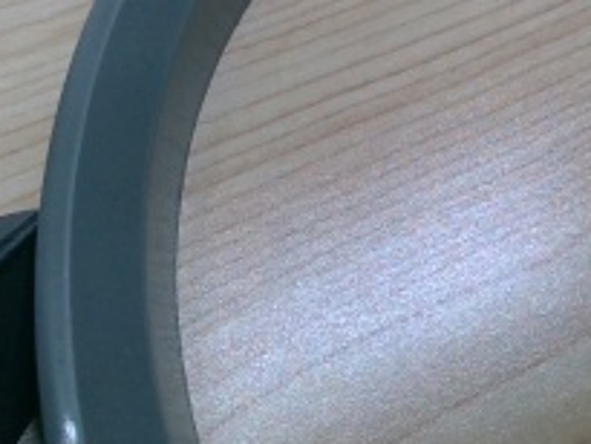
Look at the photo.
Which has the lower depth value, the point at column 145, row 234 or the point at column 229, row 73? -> The point at column 145, row 234, by the look of it.
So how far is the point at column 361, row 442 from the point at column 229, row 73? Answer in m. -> Straight line: 0.069 meters.
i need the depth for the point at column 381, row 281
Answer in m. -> It's 0.099 meters away.
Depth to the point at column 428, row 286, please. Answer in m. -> Looks like 0.098 meters.
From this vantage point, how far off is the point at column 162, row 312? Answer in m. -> Somewhere near 0.083 meters.
